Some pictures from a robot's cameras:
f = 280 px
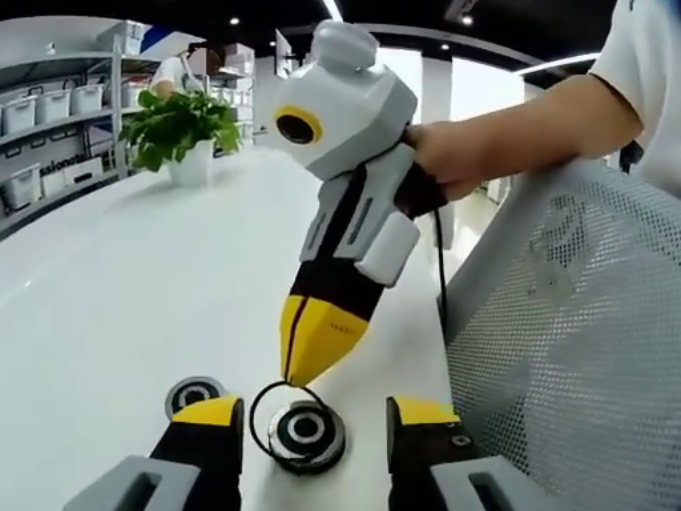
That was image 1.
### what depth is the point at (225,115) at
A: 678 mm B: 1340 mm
A

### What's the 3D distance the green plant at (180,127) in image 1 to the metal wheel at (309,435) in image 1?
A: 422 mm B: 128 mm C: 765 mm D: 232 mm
C

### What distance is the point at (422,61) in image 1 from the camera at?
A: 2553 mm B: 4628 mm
B

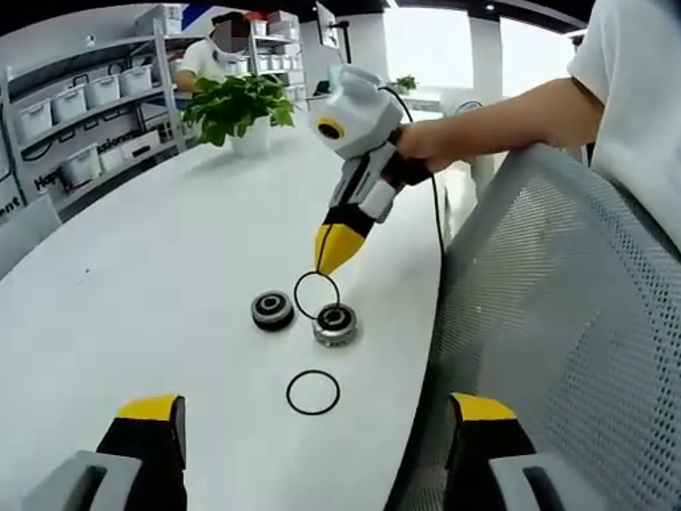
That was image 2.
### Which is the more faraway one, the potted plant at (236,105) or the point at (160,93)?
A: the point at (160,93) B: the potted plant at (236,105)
A

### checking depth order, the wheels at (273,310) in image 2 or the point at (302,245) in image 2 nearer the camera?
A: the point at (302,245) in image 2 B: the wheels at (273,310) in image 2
B

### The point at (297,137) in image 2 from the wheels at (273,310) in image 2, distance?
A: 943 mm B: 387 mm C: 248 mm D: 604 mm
A

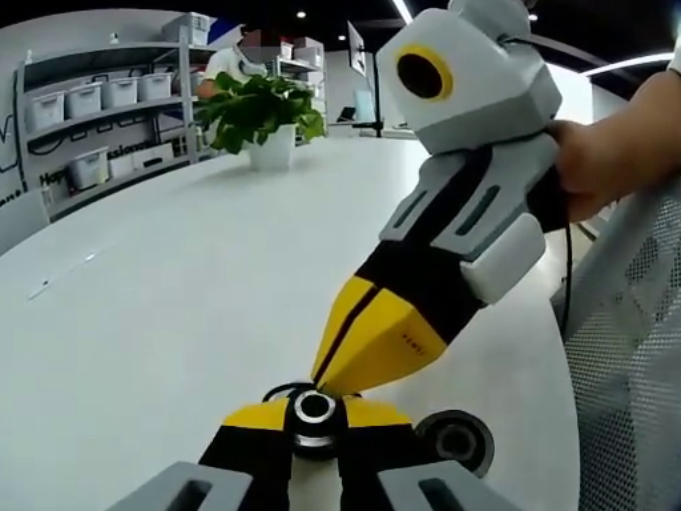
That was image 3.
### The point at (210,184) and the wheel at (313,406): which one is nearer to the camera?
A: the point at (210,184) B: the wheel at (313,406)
B

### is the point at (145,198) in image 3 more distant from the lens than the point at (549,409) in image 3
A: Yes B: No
A

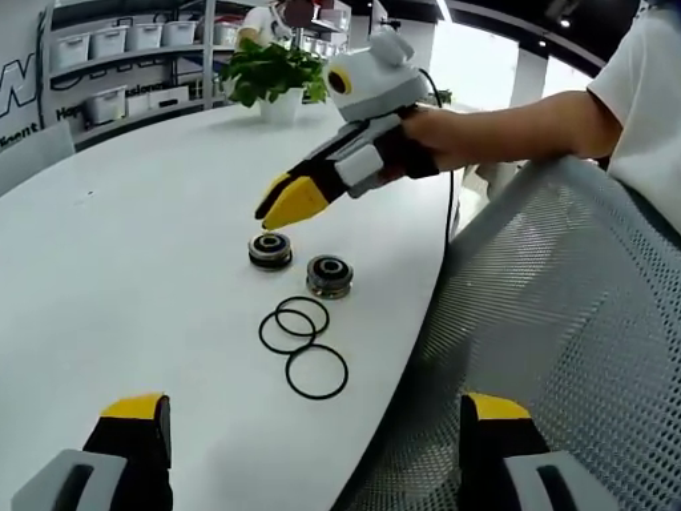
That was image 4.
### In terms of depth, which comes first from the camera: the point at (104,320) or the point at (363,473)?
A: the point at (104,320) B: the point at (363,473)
B

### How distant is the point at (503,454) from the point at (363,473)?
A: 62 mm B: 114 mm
B

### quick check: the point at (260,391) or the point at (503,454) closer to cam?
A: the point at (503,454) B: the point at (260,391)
A

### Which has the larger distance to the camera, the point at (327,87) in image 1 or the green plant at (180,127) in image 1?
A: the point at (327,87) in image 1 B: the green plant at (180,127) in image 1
B

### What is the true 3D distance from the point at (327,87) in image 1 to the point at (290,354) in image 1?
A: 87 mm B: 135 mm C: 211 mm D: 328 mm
B

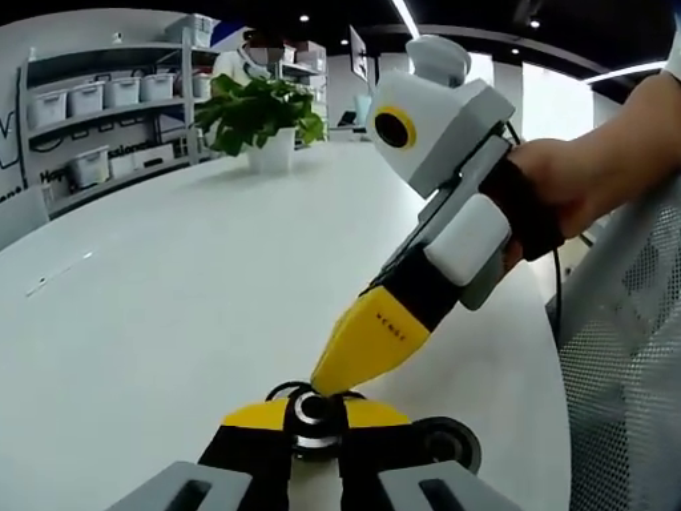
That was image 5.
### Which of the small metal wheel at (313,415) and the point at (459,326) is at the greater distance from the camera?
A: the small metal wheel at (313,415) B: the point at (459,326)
B

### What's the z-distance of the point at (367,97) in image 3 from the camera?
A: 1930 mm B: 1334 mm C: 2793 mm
A

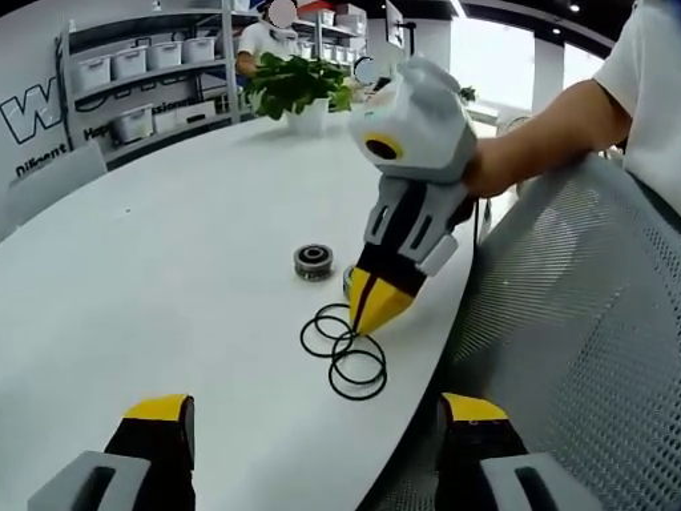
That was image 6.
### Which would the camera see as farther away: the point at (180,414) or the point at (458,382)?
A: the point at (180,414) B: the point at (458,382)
B

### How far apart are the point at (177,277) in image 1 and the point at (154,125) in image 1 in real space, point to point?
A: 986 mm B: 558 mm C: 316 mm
B

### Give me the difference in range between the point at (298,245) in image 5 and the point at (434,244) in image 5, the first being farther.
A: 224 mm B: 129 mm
A

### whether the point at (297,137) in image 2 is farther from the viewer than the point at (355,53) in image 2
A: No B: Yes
A

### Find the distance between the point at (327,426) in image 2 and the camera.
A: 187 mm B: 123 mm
A

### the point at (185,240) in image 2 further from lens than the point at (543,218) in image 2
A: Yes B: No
A

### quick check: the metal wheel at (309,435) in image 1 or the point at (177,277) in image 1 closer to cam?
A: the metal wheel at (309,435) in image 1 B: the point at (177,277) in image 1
A

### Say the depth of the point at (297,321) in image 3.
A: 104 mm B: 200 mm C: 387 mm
B

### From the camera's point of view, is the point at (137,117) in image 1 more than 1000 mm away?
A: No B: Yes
A

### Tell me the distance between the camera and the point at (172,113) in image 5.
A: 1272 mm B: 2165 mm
B

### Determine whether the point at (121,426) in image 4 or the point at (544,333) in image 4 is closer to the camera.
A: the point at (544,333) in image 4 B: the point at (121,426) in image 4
B

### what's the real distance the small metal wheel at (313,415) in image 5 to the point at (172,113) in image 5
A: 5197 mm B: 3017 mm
B

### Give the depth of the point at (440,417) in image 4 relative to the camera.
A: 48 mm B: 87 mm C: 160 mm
C

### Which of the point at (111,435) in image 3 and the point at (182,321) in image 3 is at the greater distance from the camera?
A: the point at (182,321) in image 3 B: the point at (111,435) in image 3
A

